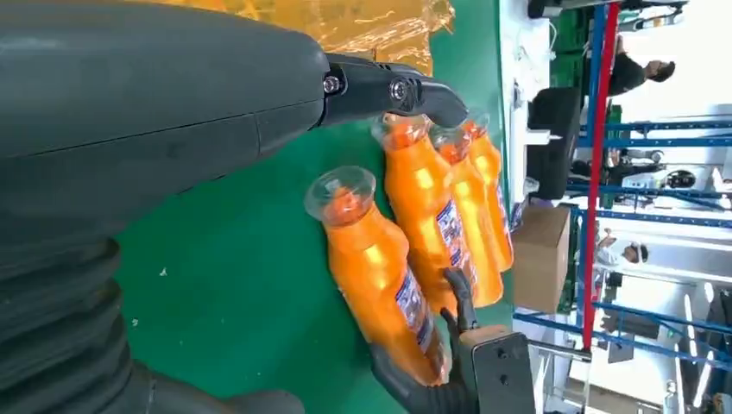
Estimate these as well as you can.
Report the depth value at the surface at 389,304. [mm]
359mm
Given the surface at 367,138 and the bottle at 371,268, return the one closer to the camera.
The bottle at 371,268
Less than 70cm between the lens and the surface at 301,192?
Yes
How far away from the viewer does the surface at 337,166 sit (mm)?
365mm
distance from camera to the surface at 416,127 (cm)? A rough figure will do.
39cm
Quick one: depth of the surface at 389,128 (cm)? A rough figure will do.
38cm
